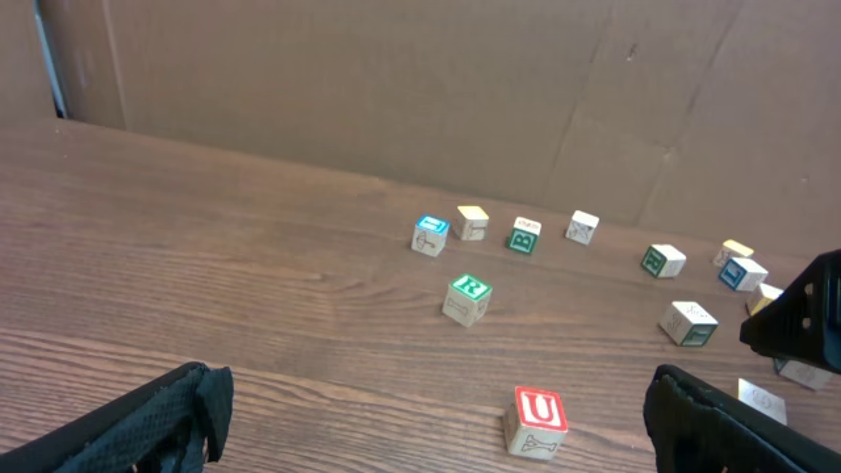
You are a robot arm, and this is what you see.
If the camera pans right, will the pale cube at pixel (687, 322) drift toward the middle of the frame? yes
Which side of the pale cube at pixel (687, 322) do I nudge, left or right, so it ends up farther from the middle of the image? left
Scrolling through this picture from its lower end, which of the pale cube at pixel (687, 322) or the blue-lettered cube at pixel (430, 227) do you come across first? the pale cube
